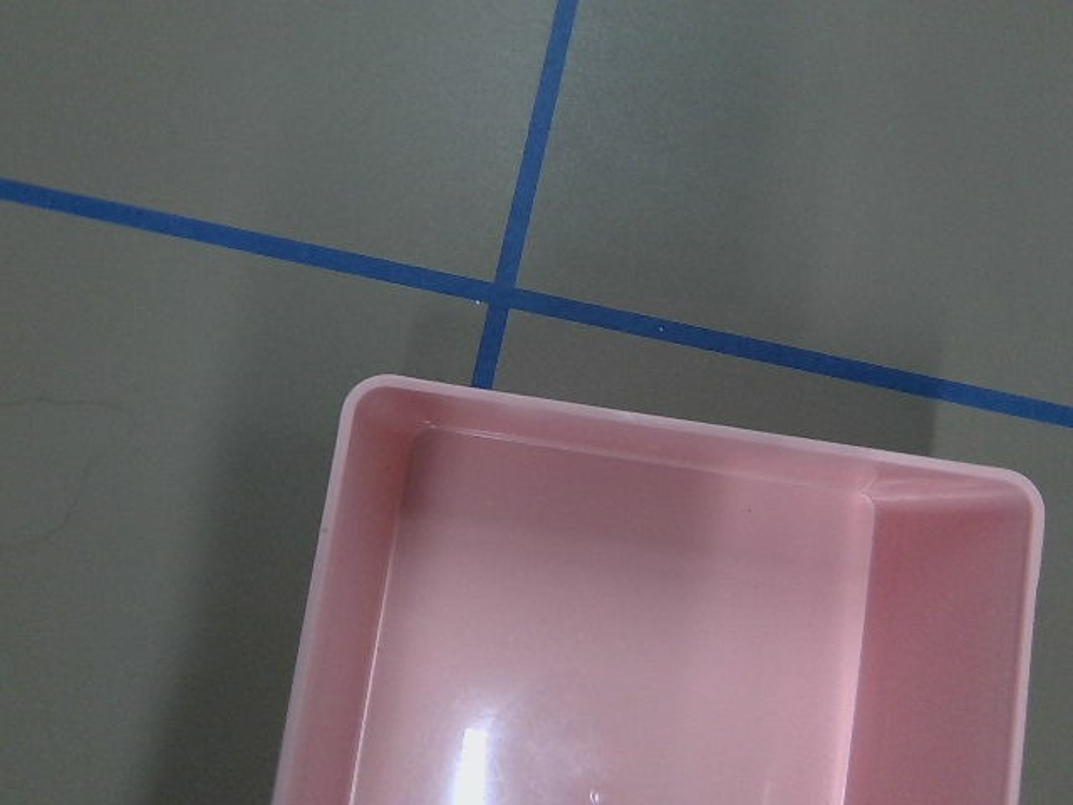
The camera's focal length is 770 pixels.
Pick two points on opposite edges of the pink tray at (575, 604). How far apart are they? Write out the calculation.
Actual size ≈ 24.7 cm
Edges: (312, 588), (1028, 655)
Apparent size = √((1028 - 312)² + (655 - 588)²) = 719 px
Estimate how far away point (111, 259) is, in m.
0.368
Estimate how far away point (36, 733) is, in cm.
34.7
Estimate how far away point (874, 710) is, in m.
0.345
